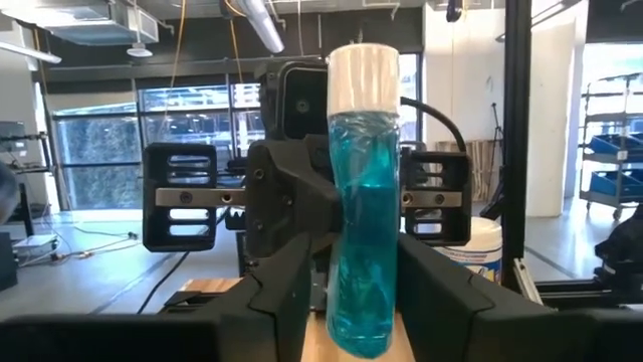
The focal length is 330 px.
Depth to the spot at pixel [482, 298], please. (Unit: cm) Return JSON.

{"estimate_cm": 6.3}

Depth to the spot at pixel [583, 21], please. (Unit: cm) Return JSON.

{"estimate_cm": 388.3}

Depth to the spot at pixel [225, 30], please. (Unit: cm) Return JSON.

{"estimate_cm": 464.6}

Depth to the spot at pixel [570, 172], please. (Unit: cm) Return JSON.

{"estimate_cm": 421.0}

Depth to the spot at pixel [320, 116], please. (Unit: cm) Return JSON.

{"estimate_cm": 19.9}

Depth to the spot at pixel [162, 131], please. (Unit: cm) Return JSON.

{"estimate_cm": 486.6}

